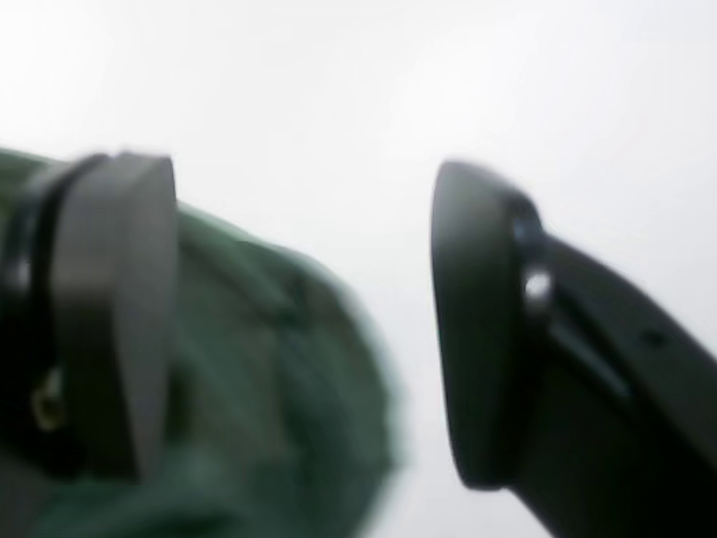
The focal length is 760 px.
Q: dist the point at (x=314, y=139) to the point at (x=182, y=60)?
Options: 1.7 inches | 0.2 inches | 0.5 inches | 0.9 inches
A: 1.7 inches
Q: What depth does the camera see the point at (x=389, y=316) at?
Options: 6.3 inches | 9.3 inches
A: 9.3 inches
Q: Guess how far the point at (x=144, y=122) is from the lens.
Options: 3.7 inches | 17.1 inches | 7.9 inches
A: 7.9 inches
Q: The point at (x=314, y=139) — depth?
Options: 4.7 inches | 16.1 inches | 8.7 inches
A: 8.7 inches
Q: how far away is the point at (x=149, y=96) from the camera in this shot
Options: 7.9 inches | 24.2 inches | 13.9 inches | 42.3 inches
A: 7.9 inches
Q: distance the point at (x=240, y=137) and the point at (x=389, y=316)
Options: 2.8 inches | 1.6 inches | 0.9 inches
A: 2.8 inches
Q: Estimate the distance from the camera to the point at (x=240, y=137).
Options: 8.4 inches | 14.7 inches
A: 8.4 inches
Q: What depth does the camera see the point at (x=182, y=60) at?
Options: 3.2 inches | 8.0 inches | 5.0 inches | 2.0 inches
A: 8.0 inches
